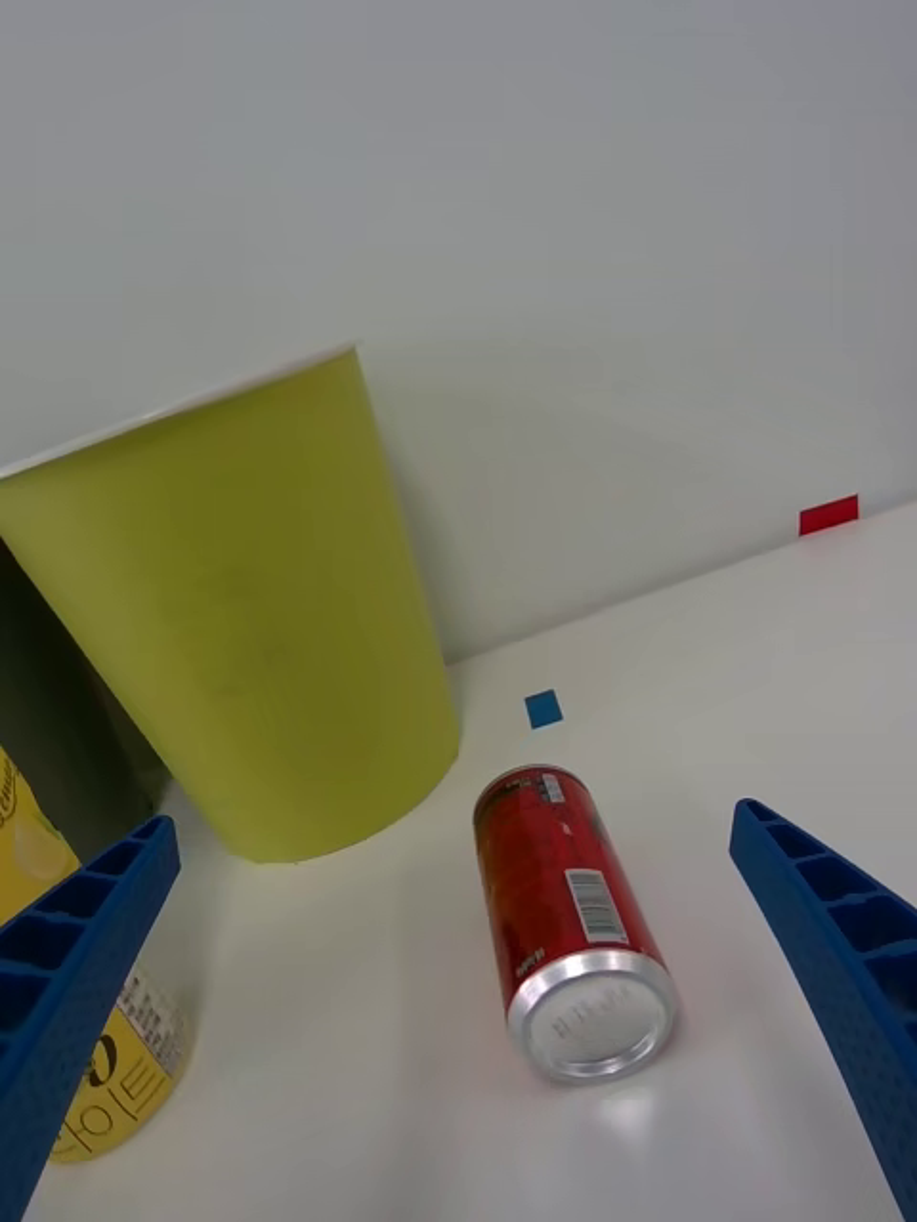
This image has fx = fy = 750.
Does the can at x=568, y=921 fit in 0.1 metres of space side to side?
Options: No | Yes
Yes
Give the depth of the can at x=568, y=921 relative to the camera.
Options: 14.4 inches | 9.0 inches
9.0 inches
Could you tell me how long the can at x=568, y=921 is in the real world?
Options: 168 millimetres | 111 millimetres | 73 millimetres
111 millimetres
